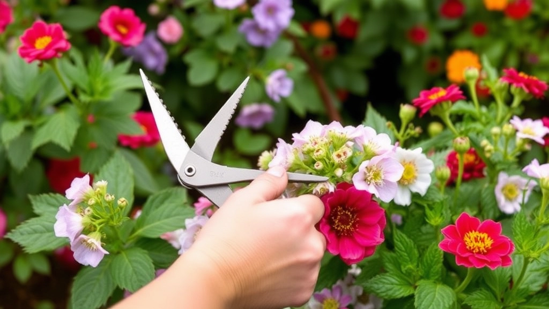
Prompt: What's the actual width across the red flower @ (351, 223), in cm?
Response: About 5.5 centimeters across.

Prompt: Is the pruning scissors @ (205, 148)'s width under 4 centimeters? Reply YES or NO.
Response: NO

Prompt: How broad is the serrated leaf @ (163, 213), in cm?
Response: It's about 3.2 centimeters across.

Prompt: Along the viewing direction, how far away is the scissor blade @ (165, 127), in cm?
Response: About 68.9 centimeters.

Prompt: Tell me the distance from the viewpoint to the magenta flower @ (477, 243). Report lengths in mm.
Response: 673 millimeters, roughly.

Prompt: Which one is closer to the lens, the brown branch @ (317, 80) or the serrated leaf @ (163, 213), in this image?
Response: The serrated leaf, I think.

